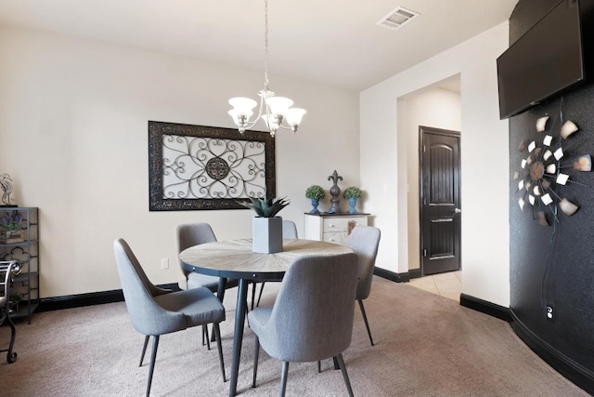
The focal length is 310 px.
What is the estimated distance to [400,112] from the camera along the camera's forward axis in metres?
4.07

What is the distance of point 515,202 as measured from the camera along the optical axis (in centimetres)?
262

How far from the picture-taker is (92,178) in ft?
10.3

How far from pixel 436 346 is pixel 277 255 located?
1.40m

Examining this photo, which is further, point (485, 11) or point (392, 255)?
point (392, 255)

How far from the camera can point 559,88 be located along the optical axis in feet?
6.11

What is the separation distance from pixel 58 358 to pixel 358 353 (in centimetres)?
208

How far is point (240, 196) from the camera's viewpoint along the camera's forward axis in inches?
151

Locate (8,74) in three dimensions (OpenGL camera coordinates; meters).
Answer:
(-2.68, 1.15, -2.86)

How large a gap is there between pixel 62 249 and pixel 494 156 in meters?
4.28

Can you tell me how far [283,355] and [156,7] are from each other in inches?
111

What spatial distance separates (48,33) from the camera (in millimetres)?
2982

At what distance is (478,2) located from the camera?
250cm

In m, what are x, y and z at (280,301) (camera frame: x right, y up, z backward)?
(-0.07, -0.44, -1.32)

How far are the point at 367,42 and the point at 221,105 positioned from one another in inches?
71.0

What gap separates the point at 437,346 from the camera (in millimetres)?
2275

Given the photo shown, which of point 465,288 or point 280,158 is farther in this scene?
point 280,158

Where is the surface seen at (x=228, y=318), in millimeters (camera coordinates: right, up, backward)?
(-624, -1095, -2814)

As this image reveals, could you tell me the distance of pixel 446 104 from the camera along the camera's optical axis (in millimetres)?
4535

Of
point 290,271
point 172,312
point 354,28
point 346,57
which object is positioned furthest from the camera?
point 346,57

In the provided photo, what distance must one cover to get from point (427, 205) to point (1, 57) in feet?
16.4

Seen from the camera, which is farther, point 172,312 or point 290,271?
point 172,312

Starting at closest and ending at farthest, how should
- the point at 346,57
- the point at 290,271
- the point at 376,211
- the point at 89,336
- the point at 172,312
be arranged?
the point at 290,271 < the point at 172,312 < the point at 89,336 < the point at 346,57 < the point at 376,211
